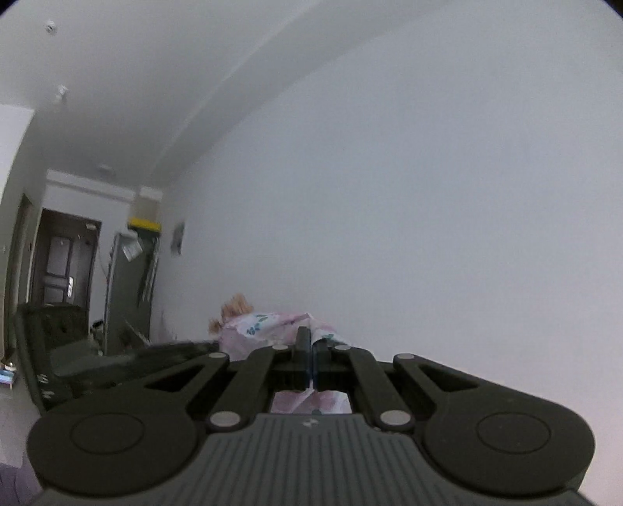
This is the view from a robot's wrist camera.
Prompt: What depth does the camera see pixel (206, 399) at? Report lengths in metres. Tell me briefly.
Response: About 0.07 m from the camera.

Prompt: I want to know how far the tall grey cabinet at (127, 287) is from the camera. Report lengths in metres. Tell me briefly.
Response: It's about 2.56 m away.

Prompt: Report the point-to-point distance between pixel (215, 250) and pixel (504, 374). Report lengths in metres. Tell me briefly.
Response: I get 1.59 m.

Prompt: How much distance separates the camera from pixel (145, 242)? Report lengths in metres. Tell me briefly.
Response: Close to 2.69 m.

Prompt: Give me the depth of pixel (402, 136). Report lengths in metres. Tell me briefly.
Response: Close to 0.86 m.

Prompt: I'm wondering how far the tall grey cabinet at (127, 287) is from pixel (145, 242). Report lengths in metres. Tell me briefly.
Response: It comes to 0.51 m.

